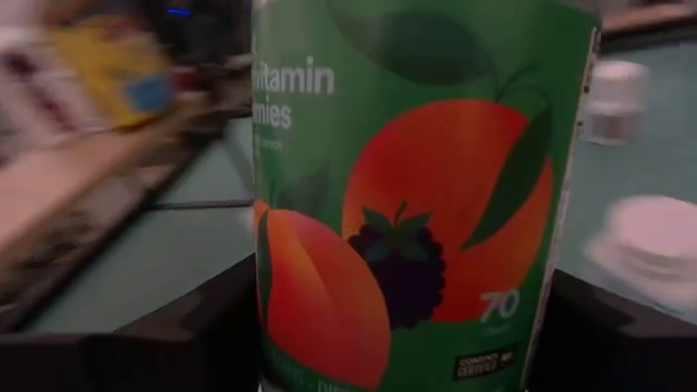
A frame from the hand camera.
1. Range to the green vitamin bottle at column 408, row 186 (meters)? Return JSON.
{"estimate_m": 0.054}
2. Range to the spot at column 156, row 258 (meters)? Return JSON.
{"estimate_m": 0.419}
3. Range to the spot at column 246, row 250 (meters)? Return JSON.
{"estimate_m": 0.379}
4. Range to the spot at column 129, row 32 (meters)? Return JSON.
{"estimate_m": 0.283}
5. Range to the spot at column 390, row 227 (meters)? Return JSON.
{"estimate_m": 0.055}
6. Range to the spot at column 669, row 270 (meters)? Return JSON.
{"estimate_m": 0.229}
